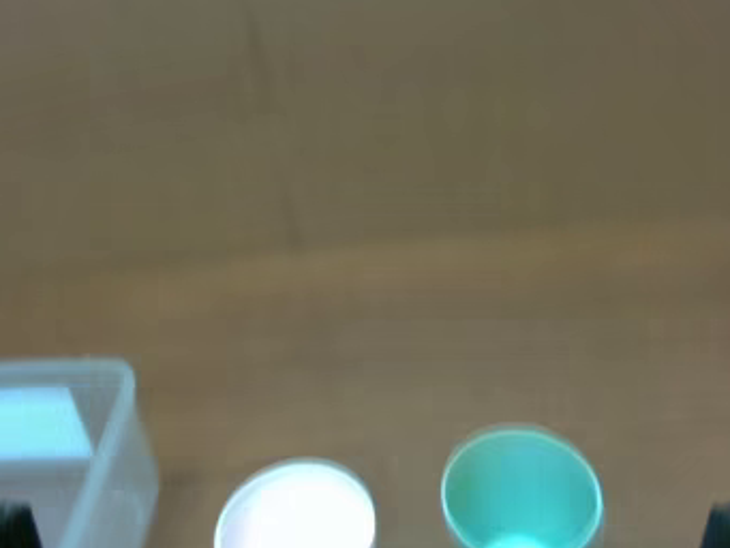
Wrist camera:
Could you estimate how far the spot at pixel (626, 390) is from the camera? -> About 487 millimetres.
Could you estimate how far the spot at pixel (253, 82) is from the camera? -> About 589 millimetres.
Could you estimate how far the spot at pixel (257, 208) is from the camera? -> About 662 millimetres.
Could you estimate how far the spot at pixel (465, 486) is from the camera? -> About 365 millimetres.
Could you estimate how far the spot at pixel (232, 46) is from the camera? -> About 571 millimetres.
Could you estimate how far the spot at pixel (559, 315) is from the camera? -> About 559 millimetres.
